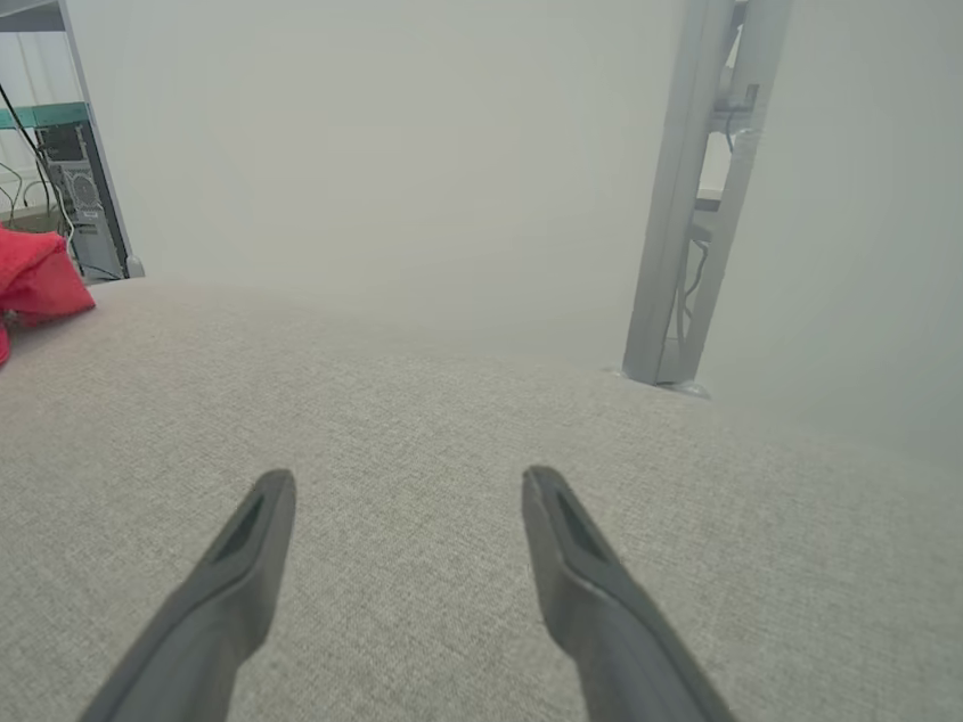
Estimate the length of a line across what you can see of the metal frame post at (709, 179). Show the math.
True span ≈ 7.5 cm
Edges: (657, 170), (748, 187)
Span in pixels = √((748 - 657)² + (187 - 170)²) = 93 px
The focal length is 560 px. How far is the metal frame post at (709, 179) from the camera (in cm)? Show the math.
Distance from the camera = focal length · true span / span in pixels = 560 · 7.5 / 93 = 45.2 cm
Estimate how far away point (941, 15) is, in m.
0.35
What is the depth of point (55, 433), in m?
0.26
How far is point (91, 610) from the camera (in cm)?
16.8
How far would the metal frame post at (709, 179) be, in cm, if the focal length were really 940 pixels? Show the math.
Distance from the camera = focal length · true span / span in pixels = 940 · 7.5 / 93 = 75.8 cm
